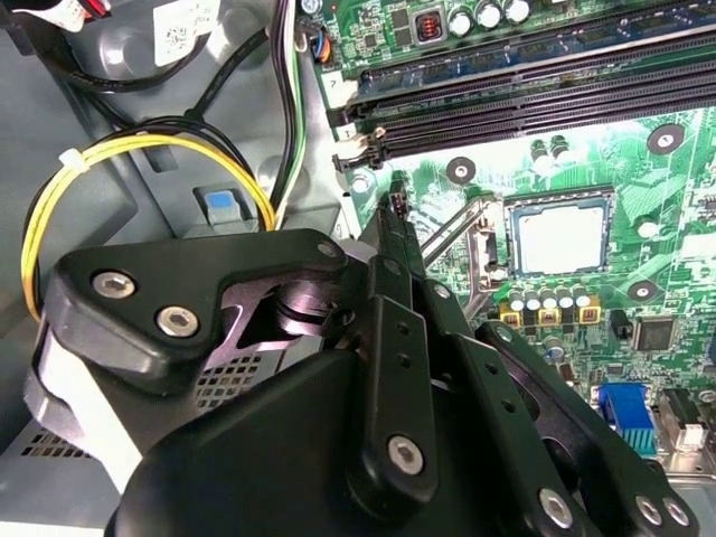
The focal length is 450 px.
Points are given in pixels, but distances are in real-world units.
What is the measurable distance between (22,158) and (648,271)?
0.264 meters

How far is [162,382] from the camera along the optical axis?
2.72 inches

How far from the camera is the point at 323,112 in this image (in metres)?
0.187

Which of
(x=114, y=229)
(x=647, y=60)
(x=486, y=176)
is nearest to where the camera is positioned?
(x=647, y=60)

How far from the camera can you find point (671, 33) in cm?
12.2

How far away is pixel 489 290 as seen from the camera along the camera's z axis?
217 millimetres

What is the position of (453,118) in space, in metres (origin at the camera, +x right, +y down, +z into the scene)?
(0.037, -0.057, 0.169)

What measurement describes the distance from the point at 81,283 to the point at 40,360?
2.0 cm

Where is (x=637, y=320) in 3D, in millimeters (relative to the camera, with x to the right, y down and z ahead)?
(139, 27, 217)

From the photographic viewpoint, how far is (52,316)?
0.229 feet

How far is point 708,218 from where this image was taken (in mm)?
179

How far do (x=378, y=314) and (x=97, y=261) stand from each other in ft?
0.175

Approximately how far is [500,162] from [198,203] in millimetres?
150

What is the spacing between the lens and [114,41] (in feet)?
0.616

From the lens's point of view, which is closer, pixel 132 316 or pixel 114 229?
pixel 132 316

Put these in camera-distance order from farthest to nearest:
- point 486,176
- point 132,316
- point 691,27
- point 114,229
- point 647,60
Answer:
point 114,229 → point 486,176 → point 647,60 → point 691,27 → point 132,316

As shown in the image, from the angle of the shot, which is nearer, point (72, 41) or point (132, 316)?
point (132, 316)

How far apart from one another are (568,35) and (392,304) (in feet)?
0.346

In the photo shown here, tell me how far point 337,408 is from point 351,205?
0.149 meters

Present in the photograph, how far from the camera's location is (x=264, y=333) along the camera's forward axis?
10.8 cm

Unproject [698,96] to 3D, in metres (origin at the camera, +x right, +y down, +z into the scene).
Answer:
(0.118, -0.058, 0.150)

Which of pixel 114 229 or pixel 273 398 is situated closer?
pixel 273 398

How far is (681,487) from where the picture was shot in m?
0.221
